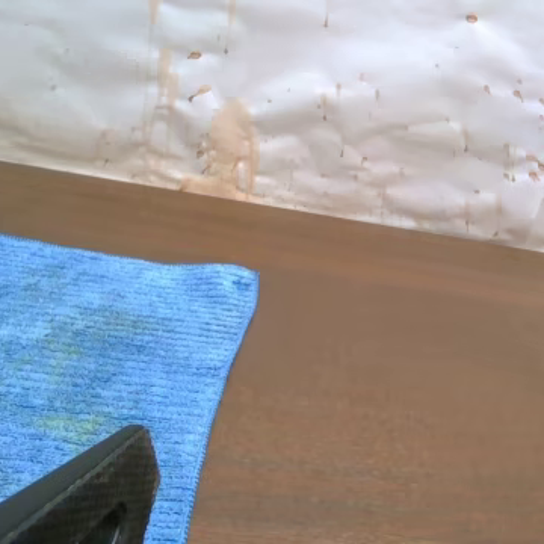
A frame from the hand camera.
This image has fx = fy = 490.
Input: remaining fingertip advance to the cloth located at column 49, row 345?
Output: 186 millimetres more.
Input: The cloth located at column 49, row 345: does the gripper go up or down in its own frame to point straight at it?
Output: Go down.
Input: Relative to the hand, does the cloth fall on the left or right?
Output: Looks like left.
